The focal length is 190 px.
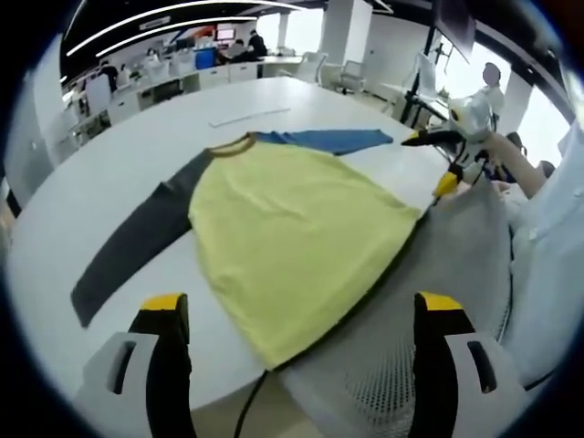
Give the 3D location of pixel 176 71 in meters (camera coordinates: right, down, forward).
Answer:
(-1.438, -1.670, 1.439)

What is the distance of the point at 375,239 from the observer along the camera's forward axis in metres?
0.30

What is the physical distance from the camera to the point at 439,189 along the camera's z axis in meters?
0.23

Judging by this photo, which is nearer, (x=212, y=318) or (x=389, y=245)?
(x=212, y=318)

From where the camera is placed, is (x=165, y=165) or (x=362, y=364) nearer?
(x=362, y=364)

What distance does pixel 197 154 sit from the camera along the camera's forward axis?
40.8cm

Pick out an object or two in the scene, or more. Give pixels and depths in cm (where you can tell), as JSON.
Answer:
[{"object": "garment", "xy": [292, 246], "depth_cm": 27.7}, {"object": "white tabletop", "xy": [137, 155]}]

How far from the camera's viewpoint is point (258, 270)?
9.72 inches

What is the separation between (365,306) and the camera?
22.9 centimetres

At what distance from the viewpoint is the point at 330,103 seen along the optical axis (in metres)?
0.75

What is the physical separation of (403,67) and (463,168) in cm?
487.2

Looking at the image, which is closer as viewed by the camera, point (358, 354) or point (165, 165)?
point (358, 354)

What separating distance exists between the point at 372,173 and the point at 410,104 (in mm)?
758

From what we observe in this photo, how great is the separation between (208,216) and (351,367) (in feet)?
0.99

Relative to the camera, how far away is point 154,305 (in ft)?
0.24

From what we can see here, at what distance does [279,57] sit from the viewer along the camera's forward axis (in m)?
2.76

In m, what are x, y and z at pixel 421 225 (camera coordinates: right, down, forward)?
(0.243, 0.023, 0.332)

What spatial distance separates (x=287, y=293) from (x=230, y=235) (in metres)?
0.12
